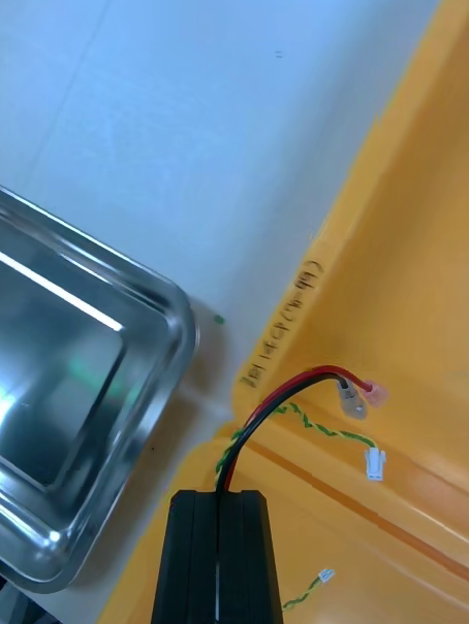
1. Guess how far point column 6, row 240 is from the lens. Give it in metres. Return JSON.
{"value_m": 0.324}
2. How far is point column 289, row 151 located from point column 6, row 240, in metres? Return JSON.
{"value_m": 0.235}
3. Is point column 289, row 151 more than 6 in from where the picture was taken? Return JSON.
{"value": true}
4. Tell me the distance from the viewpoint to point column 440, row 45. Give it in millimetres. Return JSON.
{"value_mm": 202}
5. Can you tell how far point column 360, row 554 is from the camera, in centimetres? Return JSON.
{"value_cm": 28.6}
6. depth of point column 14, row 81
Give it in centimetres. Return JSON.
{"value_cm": 31.9}
